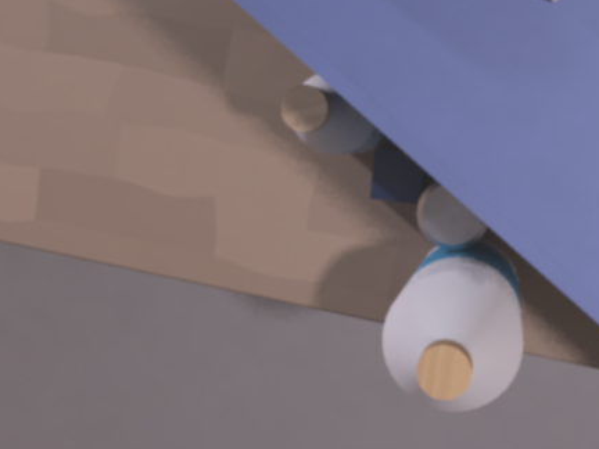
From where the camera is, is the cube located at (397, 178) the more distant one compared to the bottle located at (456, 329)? yes
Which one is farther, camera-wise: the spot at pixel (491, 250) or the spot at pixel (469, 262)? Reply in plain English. My answer is the spot at pixel (491, 250).
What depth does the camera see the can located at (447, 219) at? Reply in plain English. It's about 672mm away.
